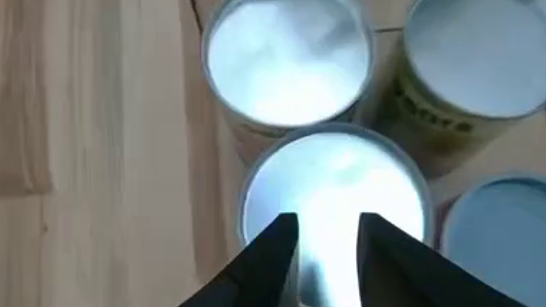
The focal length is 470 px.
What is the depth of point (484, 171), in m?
0.279
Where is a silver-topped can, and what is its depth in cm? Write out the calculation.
Pixel: (484, 59)
Edges: (411, 11), (525, 115)
Apparent size = √((525 − 411)² + (115 − 11)²) = 154 px
Actual size ≈ 6.1 cm
Distance from the camera = focal length × actual size / apparent size = 470 × 6.1 / 154 = 18.6 cm
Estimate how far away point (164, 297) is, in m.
0.292
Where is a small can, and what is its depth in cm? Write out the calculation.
Pixel: (286, 39)
Edges: (211, 87), (366, 22)
Apparent size = √((366 − 211)² + (87 − 22)²) = 168 px
Actual size ≈ 6.7 cm
Distance from the camera = focal length × actual size / apparent size = 470 × 6.7 / 168 = 18.7 cm
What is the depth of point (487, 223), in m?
0.180
